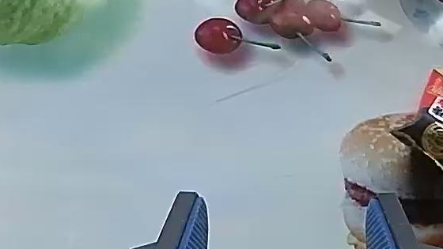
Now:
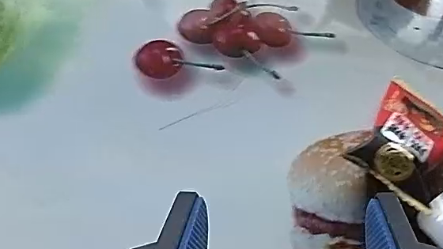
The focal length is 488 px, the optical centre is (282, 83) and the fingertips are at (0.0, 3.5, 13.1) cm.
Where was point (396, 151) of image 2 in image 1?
[442, 130]
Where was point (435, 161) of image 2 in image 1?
out of view
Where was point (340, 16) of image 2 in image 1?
[381, 8]
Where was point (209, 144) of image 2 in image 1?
[261, 119]
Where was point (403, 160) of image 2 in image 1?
out of view
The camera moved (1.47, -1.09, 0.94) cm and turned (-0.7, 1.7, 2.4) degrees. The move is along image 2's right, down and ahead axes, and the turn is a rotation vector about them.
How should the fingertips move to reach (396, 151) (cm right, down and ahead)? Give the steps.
Same point in image 1: (442, 130)
Lens distortion: small
Without the rotation = (442, 130) rotated by (0.7, -1.7, -2.4) degrees = (428, 117)
Shift in y = 117 - 151 = -34 px
Pixels from centre = 117 - 83 = 34 px
Depth = (focal length * move down - pixels from centre * move ahead) / shift = (488 * (-1.09) - 34 * 0.94) / (-34) = (-531.92 - 31.96) / (-34) = -563.88 / (-34) = 16.6 cm
Right of the camera = (x - centre x) * depth / focal length = (396 - 282) * 16.6 / 488 = 3.9 cm
Down from the camera = (y - centre y) * depth / focal length = (151 - 83) * 16.6 / 488 = 2.3 cm
Offset = (right, down, depth) - fingertips = (3.9, 2.3, 16.6) - (0.0, 3.5, 13.1) = (3.9, -1.2, 3.5) cm
Would closing now pinch that exact spot? no
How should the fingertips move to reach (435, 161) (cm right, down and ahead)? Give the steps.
Same point in image 1: out of view, so can't triangulate
Depth by eye: about 18.1 cm
Right of the camera: about 5.9 cm
Down from the camera: about 3.0 cm
Offset = (right, down, depth) - fingertips = (5.9, 3.0, 18.1) - (0.0, 3.5, 13.1) = (5.9, -0.5, 5.0) cm
Would closing now pinch that exact spot? no
